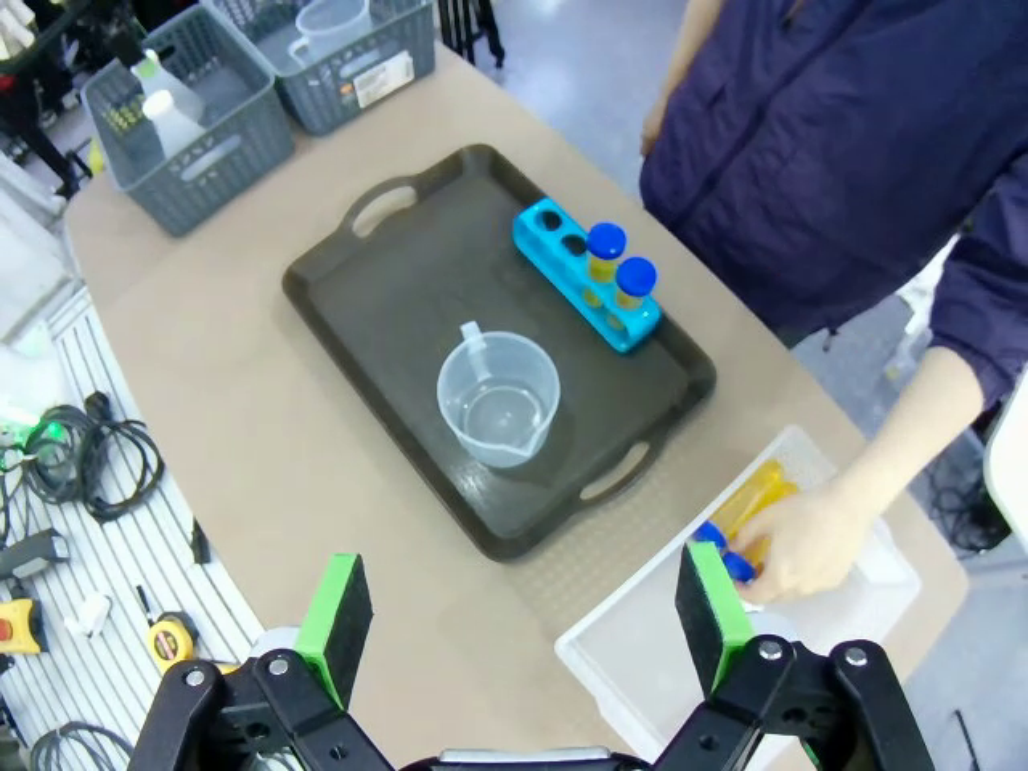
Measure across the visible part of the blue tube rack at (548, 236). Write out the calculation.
True span ≈ 17.4 cm
Edge pixels: (522, 213), (645, 336)
Span in pixels = √((645 − 522)² + (336 − 213)²) = 174 px
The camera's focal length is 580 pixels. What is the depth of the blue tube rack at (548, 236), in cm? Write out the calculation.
Depth = focal length × true span ÷ span in pixels = 580 × 17.4 ÷ 174 = 58.0 cm
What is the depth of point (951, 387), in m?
0.39
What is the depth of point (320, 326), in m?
0.58
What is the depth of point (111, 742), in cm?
56.5
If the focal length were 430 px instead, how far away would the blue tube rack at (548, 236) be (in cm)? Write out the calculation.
Depth = focal length × true span ÷ span in pixels = 430 × 17.4 ÷ 174 = 43.0 cm
